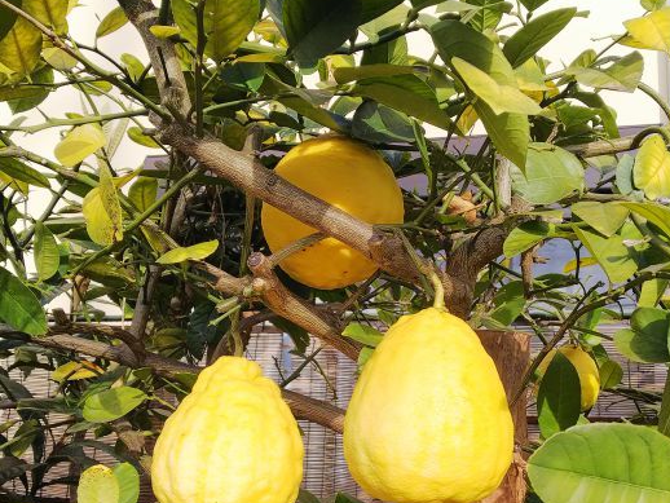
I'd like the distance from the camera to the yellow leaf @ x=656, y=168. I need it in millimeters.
The depth is 922 mm.
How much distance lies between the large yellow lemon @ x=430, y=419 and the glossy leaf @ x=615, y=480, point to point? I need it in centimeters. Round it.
Close to 13 cm.
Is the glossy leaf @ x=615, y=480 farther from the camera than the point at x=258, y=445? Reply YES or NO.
NO
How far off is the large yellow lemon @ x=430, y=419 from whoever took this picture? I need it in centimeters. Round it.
76 cm.
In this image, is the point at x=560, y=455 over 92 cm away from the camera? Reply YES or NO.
NO
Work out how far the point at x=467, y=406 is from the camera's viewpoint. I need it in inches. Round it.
Roughly 30 in from the viewpoint.
